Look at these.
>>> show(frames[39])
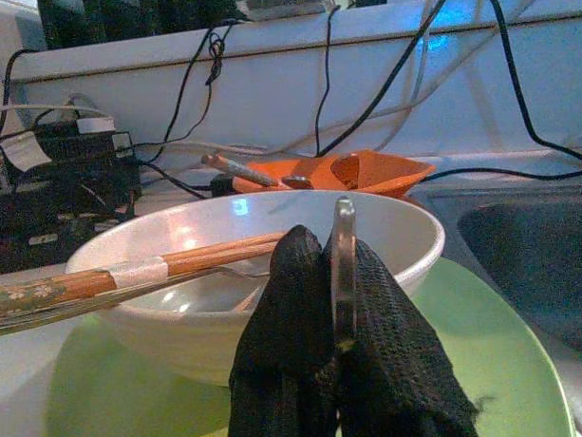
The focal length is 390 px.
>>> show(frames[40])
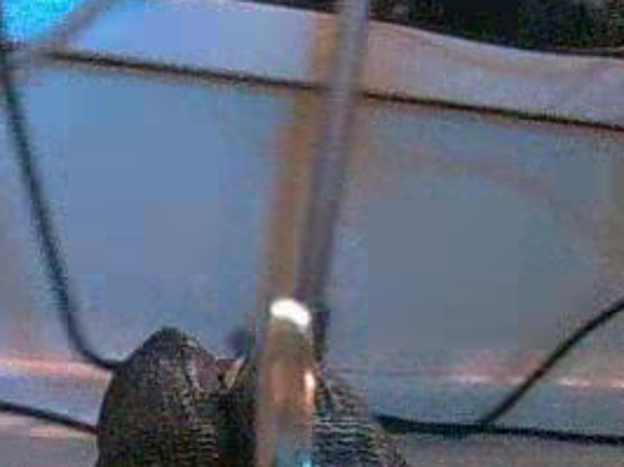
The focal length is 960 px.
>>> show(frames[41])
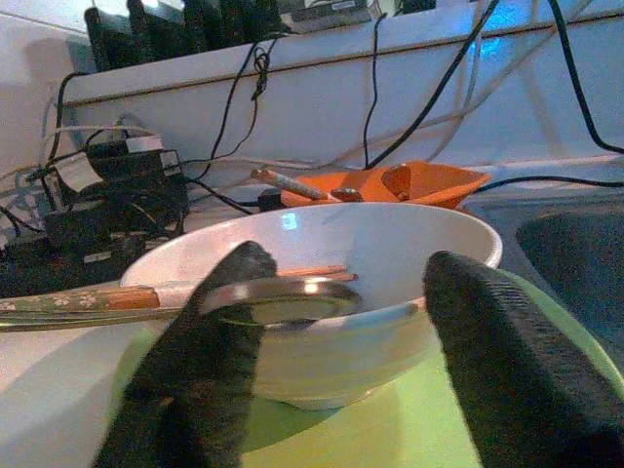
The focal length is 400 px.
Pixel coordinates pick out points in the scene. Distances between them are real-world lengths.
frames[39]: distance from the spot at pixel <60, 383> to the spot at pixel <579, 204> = 51.2 centimetres
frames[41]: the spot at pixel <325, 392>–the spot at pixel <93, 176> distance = 51.4 centimetres
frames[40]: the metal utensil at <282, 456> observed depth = 6.6 centimetres
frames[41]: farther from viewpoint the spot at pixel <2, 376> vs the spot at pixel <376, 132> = the spot at pixel <376, 132>
